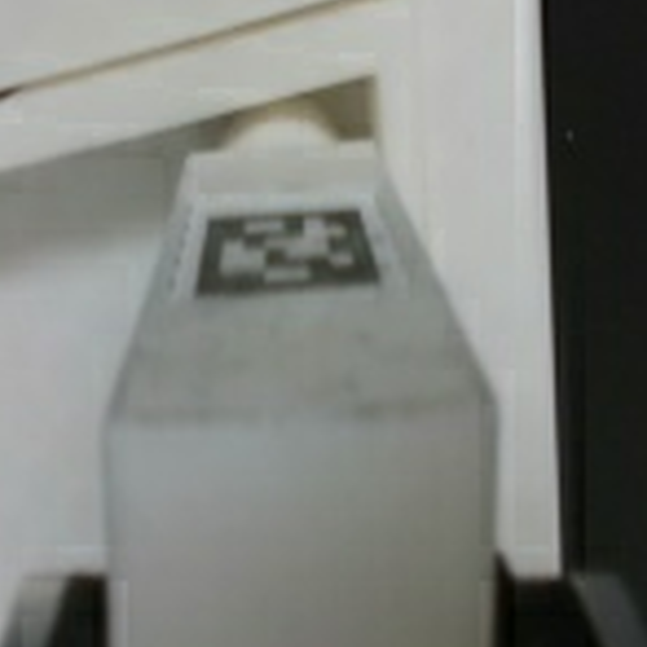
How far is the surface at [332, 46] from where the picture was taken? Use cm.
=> 11.4
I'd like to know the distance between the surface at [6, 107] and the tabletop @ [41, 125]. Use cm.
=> 0.6
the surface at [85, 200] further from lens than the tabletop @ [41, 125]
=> Yes.
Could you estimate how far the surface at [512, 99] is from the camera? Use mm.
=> 117
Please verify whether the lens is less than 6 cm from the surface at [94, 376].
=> No.
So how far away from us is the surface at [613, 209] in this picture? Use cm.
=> 15.1
